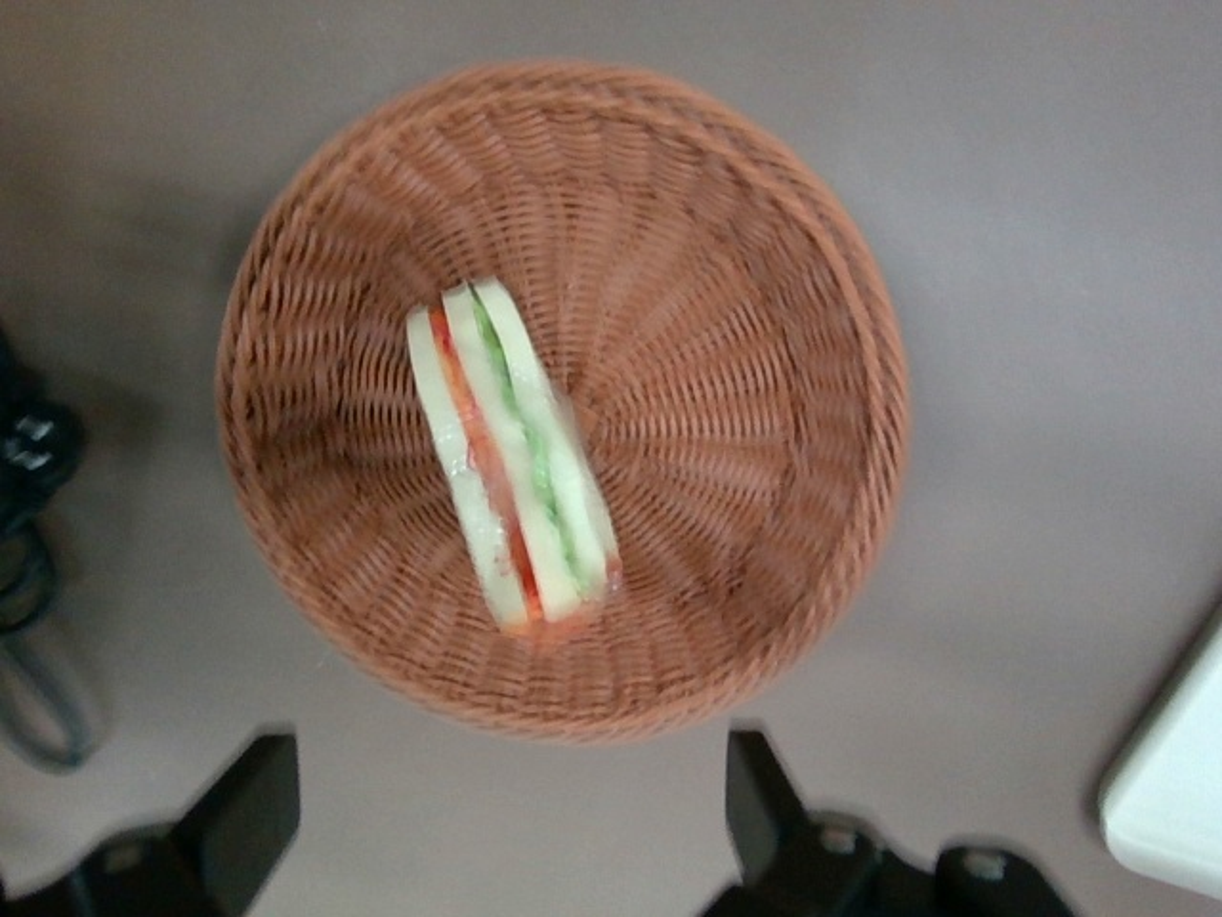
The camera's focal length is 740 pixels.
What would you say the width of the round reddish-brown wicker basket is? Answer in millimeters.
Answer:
284
